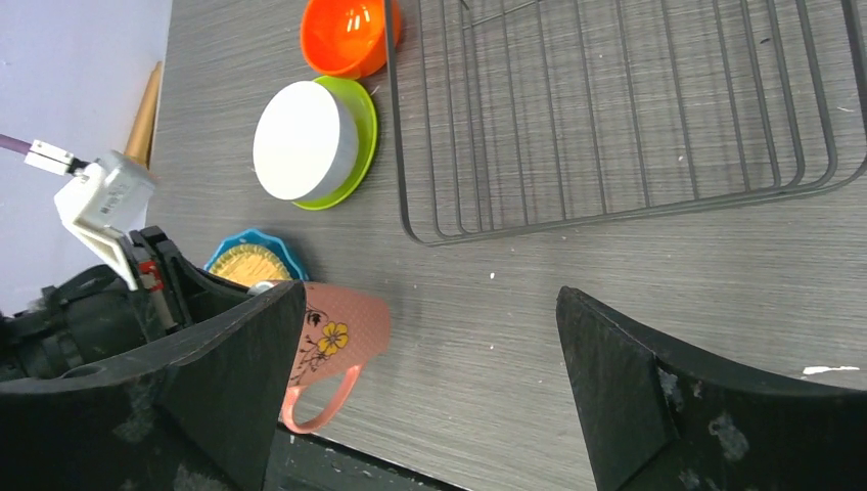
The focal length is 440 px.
(1) If the goal is alignment with the lime plate at (366, 123), is the correct sideways move for the gripper right or left?
Solution: left
(2) The location of the orange bowl at (349, 35): how do I move the white bowl at (304, 139) there, using the camera's left/right, up/down and forward/back? In cm, please. Count right and down and forward as positive.
Solution: [3.6, -11.9, 3.6]
(3) To bring the lime plate at (366, 123) over to the orange bowl at (349, 35), does the robot need to move it down or up in the image?
Solution: up
(4) Would a 13 cm advance along the gripper axis move the fingertips beyond the level of the lime plate at (366, 123)? Write 1 for yes and 0 for no.
Solution: 0
